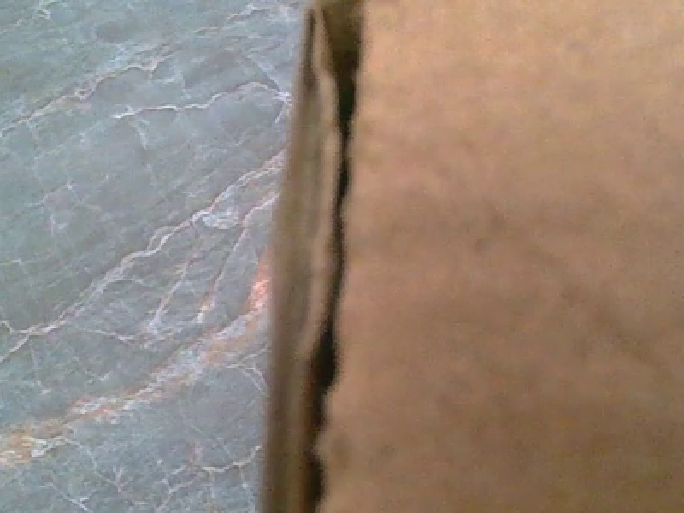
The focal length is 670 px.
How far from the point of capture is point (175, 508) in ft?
0.52

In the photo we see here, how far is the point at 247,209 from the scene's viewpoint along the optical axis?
20.1cm

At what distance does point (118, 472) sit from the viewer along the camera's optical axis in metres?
0.17

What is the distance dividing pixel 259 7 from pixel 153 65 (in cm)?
4.2

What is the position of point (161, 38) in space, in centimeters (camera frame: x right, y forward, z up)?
(-6.2, 24.2, 7.5)

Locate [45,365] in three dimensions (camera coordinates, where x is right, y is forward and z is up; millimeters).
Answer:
(-79, 183, -29)

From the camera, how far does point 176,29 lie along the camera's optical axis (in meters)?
0.24

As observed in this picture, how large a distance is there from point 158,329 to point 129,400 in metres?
0.02

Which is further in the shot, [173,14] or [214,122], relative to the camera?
[173,14]

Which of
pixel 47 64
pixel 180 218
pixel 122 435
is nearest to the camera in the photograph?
pixel 122 435

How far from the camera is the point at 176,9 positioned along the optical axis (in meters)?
0.25

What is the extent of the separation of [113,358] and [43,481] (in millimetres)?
35

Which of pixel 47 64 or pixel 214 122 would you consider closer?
pixel 214 122

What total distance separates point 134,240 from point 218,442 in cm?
6.7

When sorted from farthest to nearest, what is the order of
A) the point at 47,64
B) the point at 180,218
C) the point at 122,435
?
the point at 47,64
the point at 180,218
the point at 122,435

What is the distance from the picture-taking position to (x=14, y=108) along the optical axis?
233 millimetres

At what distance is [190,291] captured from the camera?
0.619 feet

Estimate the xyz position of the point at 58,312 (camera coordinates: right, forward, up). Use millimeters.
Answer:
(-78, 191, -16)

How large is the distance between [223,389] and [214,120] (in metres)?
0.09

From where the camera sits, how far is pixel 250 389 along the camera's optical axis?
0.17m

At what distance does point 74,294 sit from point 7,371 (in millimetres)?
27

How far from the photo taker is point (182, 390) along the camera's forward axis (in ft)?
0.57

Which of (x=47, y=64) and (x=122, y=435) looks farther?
(x=47, y=64)
